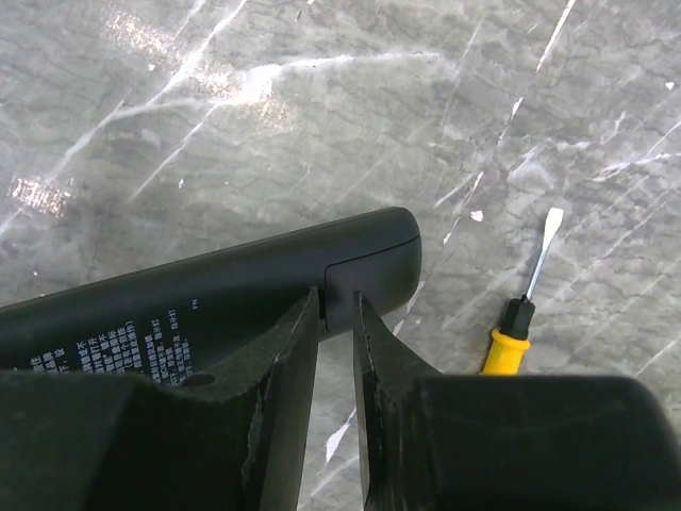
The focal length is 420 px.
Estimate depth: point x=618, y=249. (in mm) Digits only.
227

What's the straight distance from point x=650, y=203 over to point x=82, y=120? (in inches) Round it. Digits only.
11

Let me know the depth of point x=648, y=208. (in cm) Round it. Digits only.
22

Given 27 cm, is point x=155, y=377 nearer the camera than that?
yes

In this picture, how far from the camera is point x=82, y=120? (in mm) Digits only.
179

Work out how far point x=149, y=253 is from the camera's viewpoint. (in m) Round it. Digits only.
0.19

